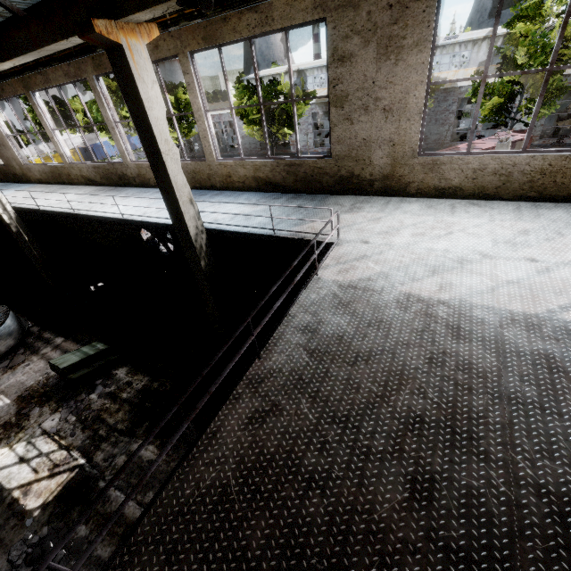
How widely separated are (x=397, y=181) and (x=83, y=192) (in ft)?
40.0

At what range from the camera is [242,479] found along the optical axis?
7.96 ft

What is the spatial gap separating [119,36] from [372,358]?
6.12m

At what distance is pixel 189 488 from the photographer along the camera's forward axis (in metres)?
2.42

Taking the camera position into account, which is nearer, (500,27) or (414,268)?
(414,268)

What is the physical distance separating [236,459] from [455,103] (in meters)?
28.1

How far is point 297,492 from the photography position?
230 cm

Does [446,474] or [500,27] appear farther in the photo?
[500,27]

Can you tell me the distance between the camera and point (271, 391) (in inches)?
121

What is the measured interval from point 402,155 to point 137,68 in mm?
5423

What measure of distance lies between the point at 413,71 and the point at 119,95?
38511 mm

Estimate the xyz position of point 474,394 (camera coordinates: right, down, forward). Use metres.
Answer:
(1.82, 1.05, 2.75)

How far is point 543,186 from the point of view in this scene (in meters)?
5.59

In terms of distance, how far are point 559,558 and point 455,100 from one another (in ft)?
91.0

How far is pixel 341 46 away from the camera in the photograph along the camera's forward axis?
579 cm

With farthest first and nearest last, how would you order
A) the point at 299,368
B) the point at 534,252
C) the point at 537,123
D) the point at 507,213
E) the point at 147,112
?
1. the point at 537,123
2. the point at 507,213
3. the point at 147,112
4. the point at 534,252
5. the point at 299,368

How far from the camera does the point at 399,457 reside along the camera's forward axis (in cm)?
241

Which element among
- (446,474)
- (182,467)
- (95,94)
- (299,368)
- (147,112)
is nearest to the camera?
(446,474)

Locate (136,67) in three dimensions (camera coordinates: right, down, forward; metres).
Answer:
(-2.52, -3.69, 4.84)

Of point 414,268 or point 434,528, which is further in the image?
point 414,268

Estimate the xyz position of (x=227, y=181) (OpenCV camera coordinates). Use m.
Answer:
(-1.85, -3.29, 9.03)

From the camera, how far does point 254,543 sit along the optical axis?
2.08m

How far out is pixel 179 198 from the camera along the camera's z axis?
6.09m
